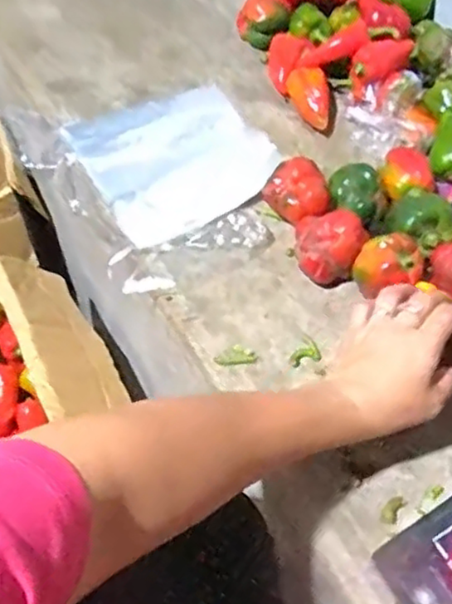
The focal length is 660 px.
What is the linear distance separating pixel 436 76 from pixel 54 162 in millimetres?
417

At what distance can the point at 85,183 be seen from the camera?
67.6 cm

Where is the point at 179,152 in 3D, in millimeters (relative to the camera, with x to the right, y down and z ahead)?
(-48, -153, 695)

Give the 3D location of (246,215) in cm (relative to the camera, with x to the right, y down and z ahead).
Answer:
(2.0, -8.2, 64.1)

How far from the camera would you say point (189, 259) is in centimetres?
62.4

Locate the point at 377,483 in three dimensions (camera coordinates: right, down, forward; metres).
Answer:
(0.118, 0.141, 0.509)

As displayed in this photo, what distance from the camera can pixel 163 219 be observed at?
0.643 metres

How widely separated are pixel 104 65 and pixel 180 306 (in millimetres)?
384

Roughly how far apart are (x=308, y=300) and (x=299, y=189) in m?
0.105

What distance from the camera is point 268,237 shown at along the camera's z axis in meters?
0.648

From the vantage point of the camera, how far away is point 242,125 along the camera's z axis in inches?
27.78

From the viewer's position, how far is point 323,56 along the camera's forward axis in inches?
29.02

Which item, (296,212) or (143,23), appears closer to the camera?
(296,212)

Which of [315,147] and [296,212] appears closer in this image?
[296,212]

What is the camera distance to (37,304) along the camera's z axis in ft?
2.492

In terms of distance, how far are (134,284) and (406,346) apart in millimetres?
255

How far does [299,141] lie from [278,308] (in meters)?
0.224

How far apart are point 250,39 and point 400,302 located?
452 millimetres

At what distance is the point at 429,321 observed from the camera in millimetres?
477

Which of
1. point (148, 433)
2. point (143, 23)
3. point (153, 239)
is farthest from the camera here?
point (143, 23)

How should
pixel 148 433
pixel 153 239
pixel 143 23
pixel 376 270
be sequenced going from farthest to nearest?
pixel 143 23
pixel 153 239
pixel 376 270
pixel 148 433

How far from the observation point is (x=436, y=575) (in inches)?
16.90
